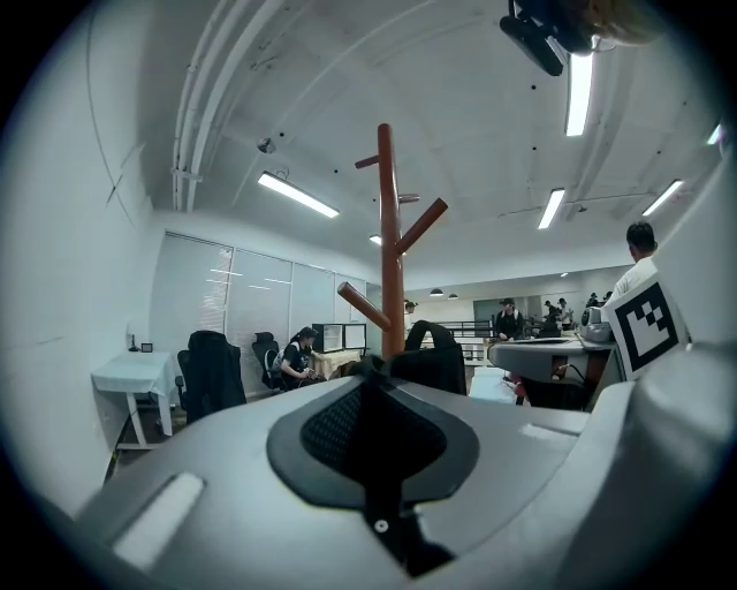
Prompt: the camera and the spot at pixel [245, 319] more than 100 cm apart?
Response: yes

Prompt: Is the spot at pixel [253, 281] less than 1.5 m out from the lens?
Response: no

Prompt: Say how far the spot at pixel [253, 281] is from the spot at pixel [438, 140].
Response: They're about 350.5 cm apart.

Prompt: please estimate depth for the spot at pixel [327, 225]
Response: It's 379.1 cm away.

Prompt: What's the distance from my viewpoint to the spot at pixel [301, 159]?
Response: The spot at pixel [301, 159] sits about 217.1 cm away.

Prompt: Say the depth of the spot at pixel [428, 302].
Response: It's 561.0 cm away.

